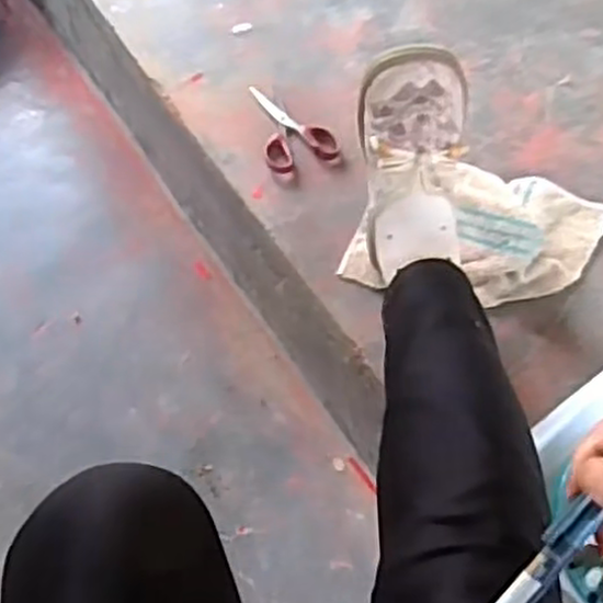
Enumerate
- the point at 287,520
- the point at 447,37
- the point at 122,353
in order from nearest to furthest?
the point at 287,520, the point at 122,353, the point at 447,37

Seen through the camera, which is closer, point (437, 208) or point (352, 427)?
point (437, 208)

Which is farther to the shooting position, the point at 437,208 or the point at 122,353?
the point at 122,353

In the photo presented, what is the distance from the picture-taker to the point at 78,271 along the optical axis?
3.461 ft

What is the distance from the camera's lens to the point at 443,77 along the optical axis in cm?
70.5

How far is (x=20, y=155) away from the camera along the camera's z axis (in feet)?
3.895

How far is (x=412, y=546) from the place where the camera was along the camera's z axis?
552mm

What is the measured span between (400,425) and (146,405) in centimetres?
39.9

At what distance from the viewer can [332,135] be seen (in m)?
0.967

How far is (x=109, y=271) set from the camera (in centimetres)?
106.2

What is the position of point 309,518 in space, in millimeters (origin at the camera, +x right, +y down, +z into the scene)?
(10, 246, 881)

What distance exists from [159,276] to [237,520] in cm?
36.2

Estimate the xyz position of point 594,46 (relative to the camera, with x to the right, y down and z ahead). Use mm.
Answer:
(355, -308, 1083)

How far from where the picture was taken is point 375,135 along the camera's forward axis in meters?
0.730

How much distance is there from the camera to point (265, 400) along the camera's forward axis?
37.69 inches

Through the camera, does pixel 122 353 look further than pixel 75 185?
No

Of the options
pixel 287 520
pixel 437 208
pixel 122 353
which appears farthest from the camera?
pixel 122 353

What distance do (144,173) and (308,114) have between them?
0.967 feet

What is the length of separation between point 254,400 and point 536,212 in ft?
1.223

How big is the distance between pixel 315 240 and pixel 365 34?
0.347 meters

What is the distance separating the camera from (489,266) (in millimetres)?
836

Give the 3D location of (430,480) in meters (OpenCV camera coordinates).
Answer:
(0.095, 0.135, 0.595)

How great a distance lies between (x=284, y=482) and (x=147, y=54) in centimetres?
57.9
